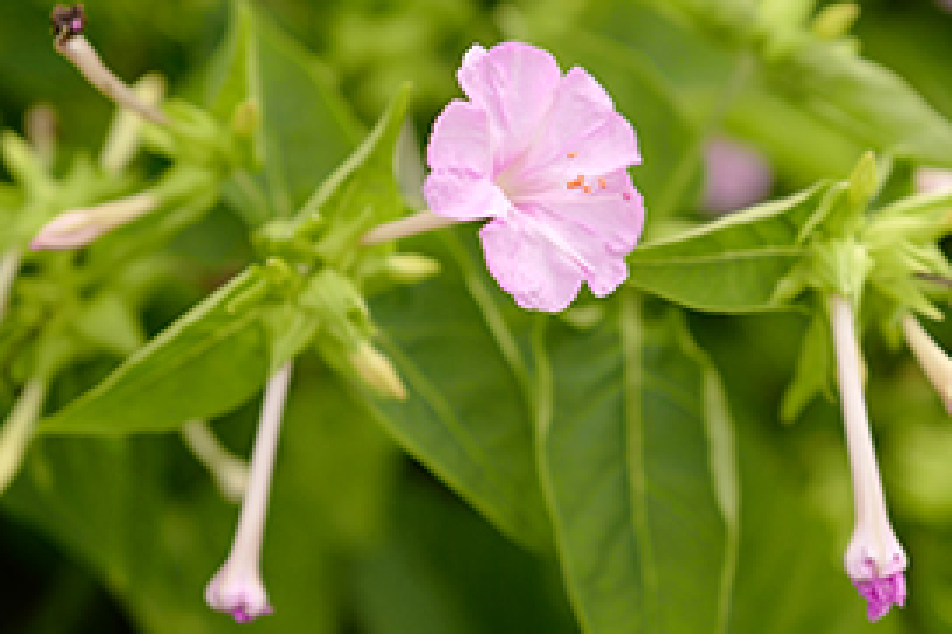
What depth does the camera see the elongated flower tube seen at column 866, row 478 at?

21.0cm

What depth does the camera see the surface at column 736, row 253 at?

21.8cm

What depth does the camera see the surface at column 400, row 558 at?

33.9cm

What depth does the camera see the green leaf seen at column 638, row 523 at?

22.5cm

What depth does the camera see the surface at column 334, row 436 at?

31.8cm

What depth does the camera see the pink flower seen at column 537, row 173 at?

21.1cm

